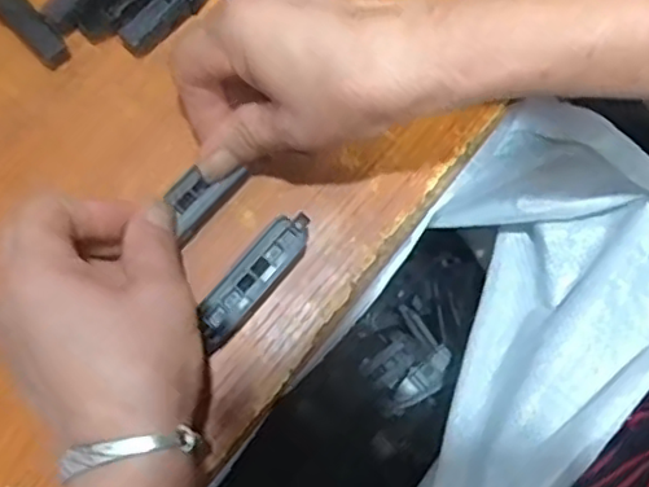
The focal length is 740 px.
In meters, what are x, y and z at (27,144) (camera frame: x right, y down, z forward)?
(-0.144, -0.048, 0.361)

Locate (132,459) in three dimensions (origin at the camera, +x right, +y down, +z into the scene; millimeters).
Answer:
(-66, 74, 254)

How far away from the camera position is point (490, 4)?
273 millimetres

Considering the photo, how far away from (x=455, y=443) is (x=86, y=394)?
20.7 cm

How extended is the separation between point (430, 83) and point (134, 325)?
14.2 centimetres

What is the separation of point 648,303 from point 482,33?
18.4 centimetres

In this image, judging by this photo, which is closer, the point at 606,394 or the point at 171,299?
the point at 171,299

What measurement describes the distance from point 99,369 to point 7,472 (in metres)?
0.11

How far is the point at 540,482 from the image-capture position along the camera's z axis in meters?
0.33

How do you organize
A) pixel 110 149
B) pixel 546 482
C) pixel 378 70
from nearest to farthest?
pixel 378 70 < pixel 546 482 < pixel 110 149

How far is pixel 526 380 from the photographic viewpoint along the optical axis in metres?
0.37

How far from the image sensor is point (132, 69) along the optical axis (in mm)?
370

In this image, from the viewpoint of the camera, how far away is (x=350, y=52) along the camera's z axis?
28.0 cm

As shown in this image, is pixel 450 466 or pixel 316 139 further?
pixel 450 466

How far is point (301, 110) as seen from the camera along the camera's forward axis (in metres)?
0.29

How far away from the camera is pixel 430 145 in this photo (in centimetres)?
36.3

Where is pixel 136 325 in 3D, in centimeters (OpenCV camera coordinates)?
(-6.9, 3.0, 27.4)

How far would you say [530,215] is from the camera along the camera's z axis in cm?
41.9

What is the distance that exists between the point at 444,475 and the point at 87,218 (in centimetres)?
21.8

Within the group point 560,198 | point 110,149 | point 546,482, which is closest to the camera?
point 546,482

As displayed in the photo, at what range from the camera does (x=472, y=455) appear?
37.4 cm

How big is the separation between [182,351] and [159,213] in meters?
0.07

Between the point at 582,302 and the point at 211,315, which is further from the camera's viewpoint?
the point at 582,302
